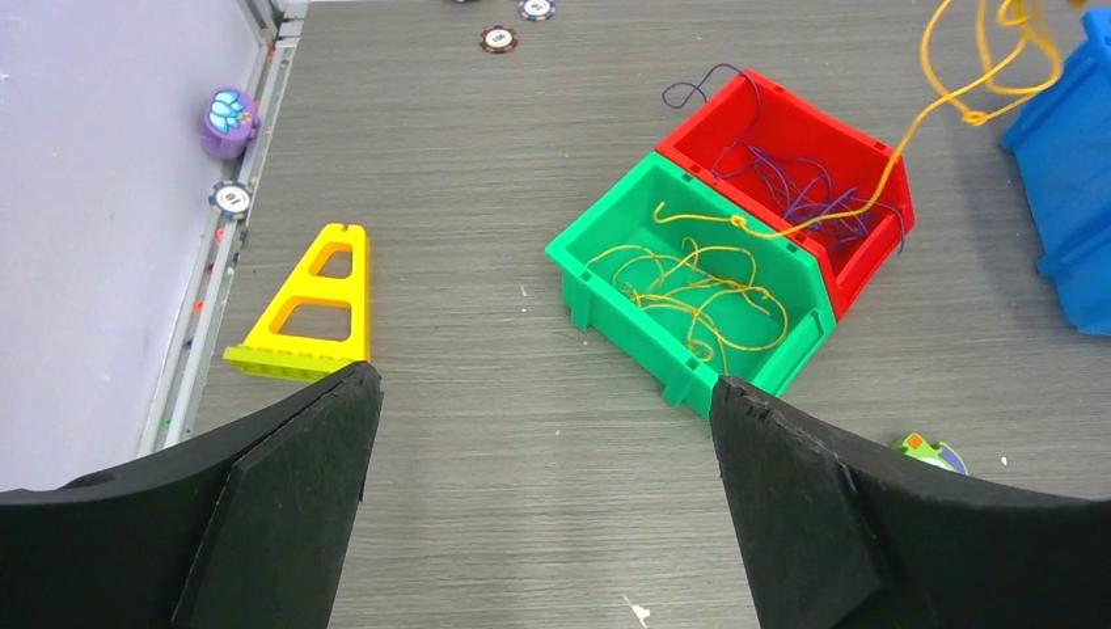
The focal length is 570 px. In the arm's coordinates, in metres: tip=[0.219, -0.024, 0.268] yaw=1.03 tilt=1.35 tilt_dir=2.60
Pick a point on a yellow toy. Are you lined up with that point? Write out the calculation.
Yellow toy: pixel (275, 354)
Spot straight below the gripper: (557, 520)
Offset right in the picture ≈ -0.203 m
Offset up in the picture ≈ 0.110 m
Picture right, in the arm's axes = (cos(yaw), sin(yaw)) = (cos(1.03), sin(1.03)) = (0.515, 0.857)
Picture up, in the arm's axes = (-sin(yaw), cos(yaw)) = (-0.857, 0.515)
Move = offset right × picture right + offset up × picture up = -0.203 × (0.515, 0.857) + 0.110 × (-0.857, 0.515) = (-0.199, -0.117) m
Target = tip + move = (0.219, -0.024) + (-0.199, -0.117) = (0.020, -0.141) m
Length of the move = √((-0.199)² + (-0.117)²) = 0.231 m
Lined up (within 0.02 m)? 0.231 ≥ 0.02, so no
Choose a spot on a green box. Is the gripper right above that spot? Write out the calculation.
Green box: pixel (615, 223)
Spot straight below the gripper: (557, 520)
Offset right in the picture ≈ 0.046 m
Offset up in the picture ≈ 0.204 m
Picture right, in the arm's axes = (cos(yaw), sin(yaw)) = (cos(1.03), sin(1.03)) = (0.515, 0.857)
Picture up, in the arm's axes = (-sin(yaw), cos(yaw)) = (-0.857, 0.515)
Move = offset right × picture right + offset up × picture up = 0.046 × (0.515, 0.857) + 0.204 × (-0.857, 0.515) = (-0.151, 0.144) m
Target = tip + move = (0.219, -0.024) + (-0.151, 0.144) = (0.068, 0.120) m
Length of the move = √((-0.151)² + 0.144²) = 0.209 m
Lined up (within 0.02 m)? 0.209 ≥ 0.02, so no
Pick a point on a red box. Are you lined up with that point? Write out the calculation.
Red box: pixel (793, 131)
Spot straight below the gripper: (557, 520)
Offset right in the picture ≈ 0.194 m
Offset up in the picture ≈ 0.288 m
Picture right, in the arm's axes = (cos(yaw), sin(yaw)) = (cos(1.03), sin(1.03)) = (0.515, 0.857)
Picture up, in the arm's axes = (-sin(yaw), cos(yaw)) = (-0.857, 0.515)
Move = offset right × picture right + offset up × picture up = 0.194 × (0.515, 0.857) + 0.288 × (-0.857, 0.515) = (-0.147, 0.315) m
Target = tip + move = (0.219, -0.024) + (-0.147, 0.315) = (0.072, 0.291) m
Length of the move = √((-0.147)² + 0.315²) = 0.348 m
Lined up (within 0.02 m)? 0.348 ≥ 0.02, so no
